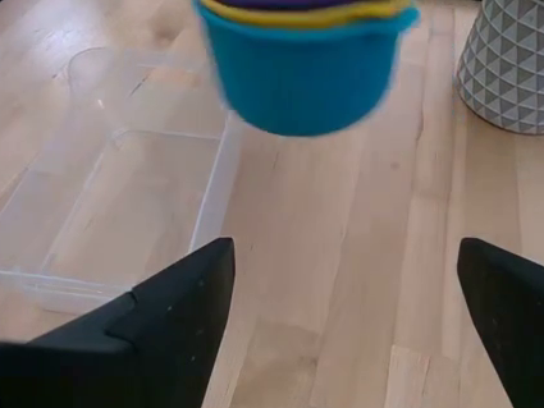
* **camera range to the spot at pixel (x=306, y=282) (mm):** 307
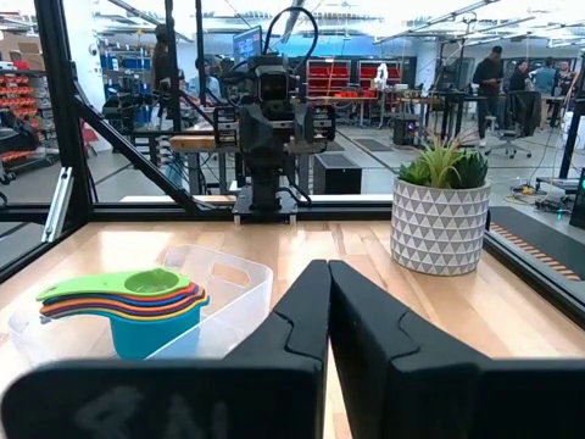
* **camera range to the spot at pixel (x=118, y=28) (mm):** 4545
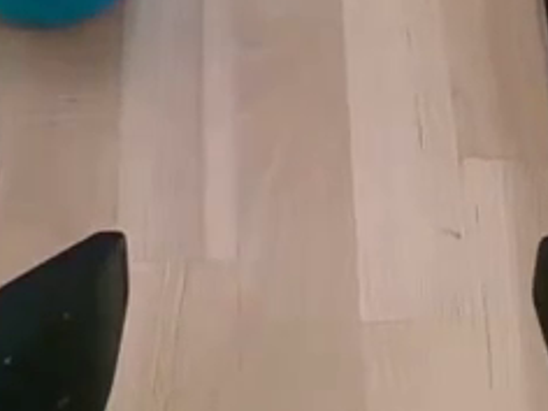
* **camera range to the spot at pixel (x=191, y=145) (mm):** 295
